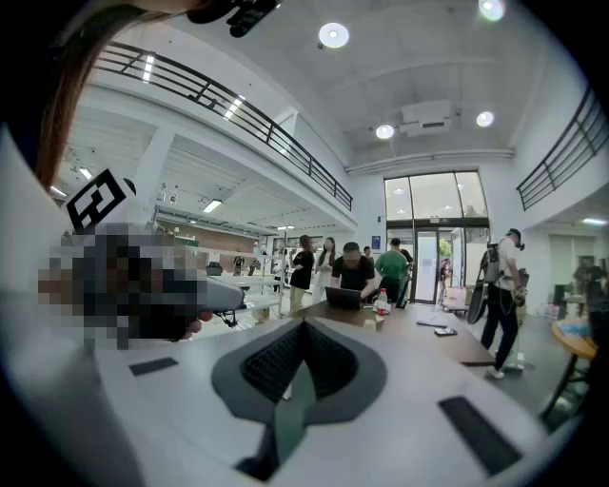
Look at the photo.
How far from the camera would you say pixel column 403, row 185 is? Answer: 4.18 meters
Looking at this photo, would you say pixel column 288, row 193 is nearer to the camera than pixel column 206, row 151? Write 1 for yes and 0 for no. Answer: 0
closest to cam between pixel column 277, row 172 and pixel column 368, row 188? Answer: pixel column 277, row 172
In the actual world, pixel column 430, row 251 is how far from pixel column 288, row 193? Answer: 4.33 meters
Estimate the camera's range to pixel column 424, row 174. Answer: 3.74 meters
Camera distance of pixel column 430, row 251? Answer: 3.52 meters
